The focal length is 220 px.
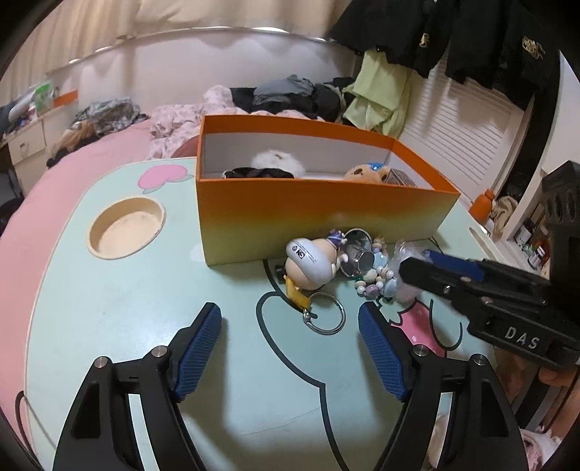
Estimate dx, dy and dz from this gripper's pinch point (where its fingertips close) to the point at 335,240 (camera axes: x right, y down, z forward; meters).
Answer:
(0.029, -0.039, 0.009)

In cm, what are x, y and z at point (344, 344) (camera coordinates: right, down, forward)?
(3.3, 5.9, 12.5)

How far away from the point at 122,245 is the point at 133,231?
2.0 cm

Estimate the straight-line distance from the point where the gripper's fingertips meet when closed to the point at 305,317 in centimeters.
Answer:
1.3

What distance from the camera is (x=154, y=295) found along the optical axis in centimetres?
12.2

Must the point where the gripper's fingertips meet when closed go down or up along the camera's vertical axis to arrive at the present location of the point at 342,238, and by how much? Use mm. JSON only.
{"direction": "up", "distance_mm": 40}

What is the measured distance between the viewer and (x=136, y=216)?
17.8 centimetres

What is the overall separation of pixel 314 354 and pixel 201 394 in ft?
0.219

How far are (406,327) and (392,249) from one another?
0.261 feet

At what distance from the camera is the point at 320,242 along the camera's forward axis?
0.136 metres

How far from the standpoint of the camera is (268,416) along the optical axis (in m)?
0.089

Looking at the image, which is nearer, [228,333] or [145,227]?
[228,333]

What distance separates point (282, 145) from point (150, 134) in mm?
912

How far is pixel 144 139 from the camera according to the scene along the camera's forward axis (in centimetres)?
76.5

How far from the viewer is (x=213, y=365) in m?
0.103

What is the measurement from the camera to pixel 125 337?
98mm

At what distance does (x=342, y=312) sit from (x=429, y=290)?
0.191ft

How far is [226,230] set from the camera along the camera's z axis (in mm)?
127

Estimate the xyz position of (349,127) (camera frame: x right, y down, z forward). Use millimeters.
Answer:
(68, -138, 225)

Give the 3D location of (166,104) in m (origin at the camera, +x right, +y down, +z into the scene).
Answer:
(-0.733, -0.851, 0.977)

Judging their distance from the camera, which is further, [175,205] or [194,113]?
[194,113]

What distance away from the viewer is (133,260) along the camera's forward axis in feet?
0.441

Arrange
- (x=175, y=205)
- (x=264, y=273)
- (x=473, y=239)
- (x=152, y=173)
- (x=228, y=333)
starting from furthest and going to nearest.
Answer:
(x=473, y=239) → (x=152, y=173) → (x=175, y=205) → (x=264, y=273) → (x=228, y=333)

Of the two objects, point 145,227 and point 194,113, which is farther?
point 194,113

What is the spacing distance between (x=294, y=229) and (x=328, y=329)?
0.066 m

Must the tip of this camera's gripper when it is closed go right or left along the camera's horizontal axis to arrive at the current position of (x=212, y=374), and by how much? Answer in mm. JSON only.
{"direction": "left", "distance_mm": 41}

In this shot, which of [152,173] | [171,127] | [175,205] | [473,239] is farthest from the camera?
[171,127]
